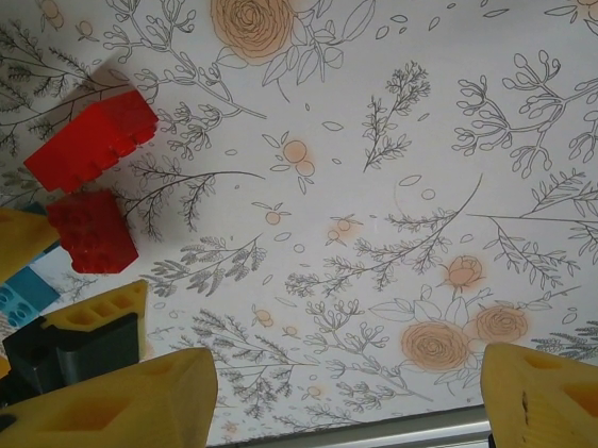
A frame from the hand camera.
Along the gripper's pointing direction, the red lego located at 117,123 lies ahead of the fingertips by 123 mm.
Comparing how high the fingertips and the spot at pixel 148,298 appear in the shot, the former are lower.
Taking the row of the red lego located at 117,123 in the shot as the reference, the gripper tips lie below it.
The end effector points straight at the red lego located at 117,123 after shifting 106 mm left and 25 mm up.
